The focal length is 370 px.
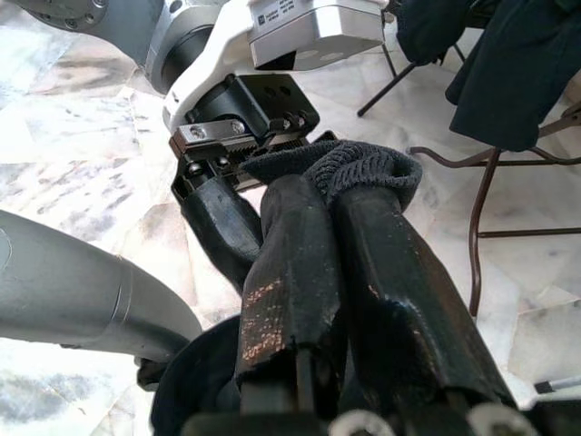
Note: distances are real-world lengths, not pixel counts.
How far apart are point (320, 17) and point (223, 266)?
0.09 m

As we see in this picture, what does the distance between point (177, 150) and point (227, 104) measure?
3.2 cm

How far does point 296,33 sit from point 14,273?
279 mm

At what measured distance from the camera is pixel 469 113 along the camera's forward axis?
1.814 feet

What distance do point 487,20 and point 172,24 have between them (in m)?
0.62

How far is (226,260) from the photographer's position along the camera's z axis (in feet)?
0.40

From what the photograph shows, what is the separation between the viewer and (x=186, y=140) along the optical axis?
0.422ft

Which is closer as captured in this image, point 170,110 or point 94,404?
point 170,110

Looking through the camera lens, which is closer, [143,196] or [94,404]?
[94,404]

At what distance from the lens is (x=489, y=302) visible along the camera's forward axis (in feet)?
2.88

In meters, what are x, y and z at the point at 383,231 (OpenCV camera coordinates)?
(0.016, 0.003, 0.066)

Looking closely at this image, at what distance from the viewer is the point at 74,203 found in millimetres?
1112

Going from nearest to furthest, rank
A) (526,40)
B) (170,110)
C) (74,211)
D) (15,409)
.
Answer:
(170,110) → (526,40) → (15,409) → (74,211)

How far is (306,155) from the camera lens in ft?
0.37

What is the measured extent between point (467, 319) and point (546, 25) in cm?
53.5

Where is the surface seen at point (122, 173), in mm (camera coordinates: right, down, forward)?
(-551, -129, 1197)

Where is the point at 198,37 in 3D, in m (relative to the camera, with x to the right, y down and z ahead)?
(-0.045, -0.084, 0.177)

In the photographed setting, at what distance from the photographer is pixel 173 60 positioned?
182 millimetres

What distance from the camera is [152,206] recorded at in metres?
1.11

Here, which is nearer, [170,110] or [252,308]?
[252,308]

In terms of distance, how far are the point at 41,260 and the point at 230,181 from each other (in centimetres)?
24.3

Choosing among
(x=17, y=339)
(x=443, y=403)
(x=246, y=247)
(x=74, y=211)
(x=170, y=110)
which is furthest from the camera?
(x=74, y=211)

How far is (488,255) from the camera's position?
37.05 inches
